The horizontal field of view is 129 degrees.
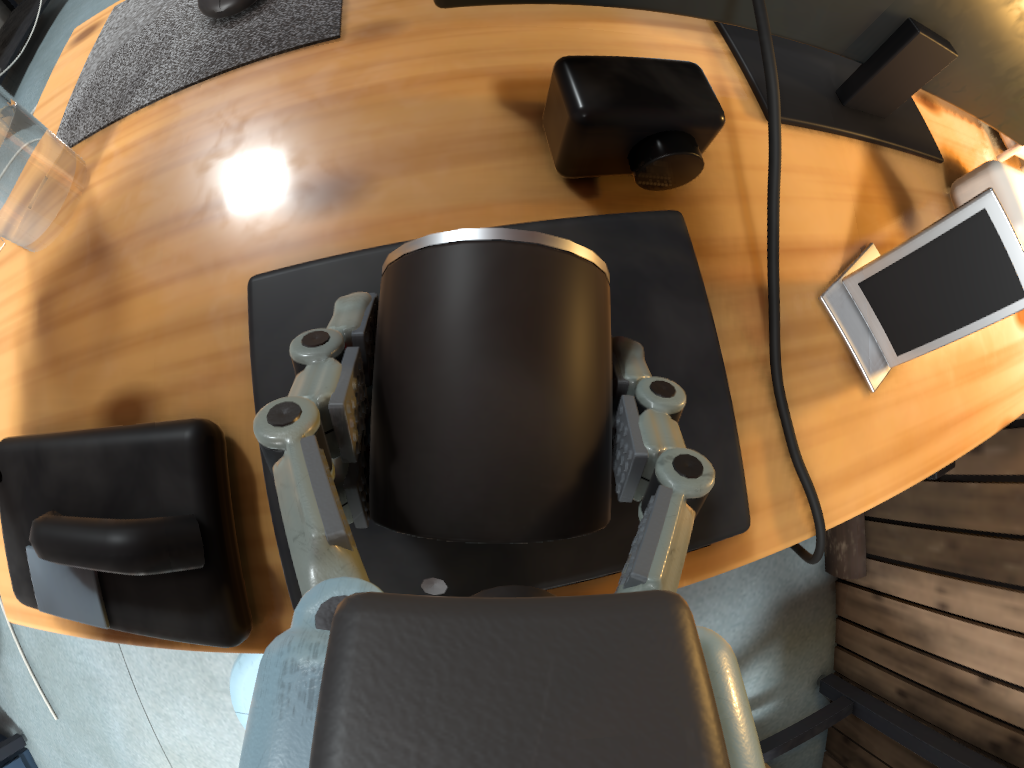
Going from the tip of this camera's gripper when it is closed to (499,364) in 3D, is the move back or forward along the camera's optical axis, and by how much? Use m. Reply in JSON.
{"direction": "back", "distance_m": 0.045}

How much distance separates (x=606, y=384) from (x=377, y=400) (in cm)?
6.0

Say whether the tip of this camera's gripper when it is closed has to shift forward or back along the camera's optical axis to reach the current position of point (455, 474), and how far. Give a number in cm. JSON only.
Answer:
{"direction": "back", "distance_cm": 4.8}

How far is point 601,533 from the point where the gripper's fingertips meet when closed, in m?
0.079

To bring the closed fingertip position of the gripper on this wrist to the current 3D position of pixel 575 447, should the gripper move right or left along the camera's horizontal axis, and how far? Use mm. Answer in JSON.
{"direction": "right", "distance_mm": 21}

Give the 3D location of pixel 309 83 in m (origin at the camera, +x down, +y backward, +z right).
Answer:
(-0.184, -0.218, -0.124)

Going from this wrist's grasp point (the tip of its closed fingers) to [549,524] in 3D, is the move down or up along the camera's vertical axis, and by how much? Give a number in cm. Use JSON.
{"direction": "down", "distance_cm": 3.7}

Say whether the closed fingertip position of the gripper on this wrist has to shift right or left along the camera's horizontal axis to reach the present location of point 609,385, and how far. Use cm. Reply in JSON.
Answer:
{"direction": "right", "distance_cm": 3.3}

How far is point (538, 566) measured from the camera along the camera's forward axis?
0.540ft

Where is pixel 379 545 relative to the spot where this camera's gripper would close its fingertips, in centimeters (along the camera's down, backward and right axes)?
(6.7, -1.6, -4.4)

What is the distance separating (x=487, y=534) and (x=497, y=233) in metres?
0.069

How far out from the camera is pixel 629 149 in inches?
7.51

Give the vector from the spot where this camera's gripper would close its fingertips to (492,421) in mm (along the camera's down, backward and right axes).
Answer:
(14, 47, 2)

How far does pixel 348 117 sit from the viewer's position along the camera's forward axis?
216 millimetres

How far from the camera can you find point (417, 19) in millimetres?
229

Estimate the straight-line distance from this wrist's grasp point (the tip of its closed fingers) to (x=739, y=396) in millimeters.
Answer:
138

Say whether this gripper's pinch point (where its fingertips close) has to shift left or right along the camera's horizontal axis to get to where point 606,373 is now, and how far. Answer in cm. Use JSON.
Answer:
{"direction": "right", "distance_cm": 3.1}

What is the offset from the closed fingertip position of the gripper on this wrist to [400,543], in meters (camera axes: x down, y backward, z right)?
(0.066, -0.016, -0.036)

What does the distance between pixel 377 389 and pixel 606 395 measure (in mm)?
60

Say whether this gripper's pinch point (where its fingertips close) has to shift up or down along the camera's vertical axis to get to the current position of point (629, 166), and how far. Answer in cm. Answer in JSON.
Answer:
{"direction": "up", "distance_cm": 10.4}
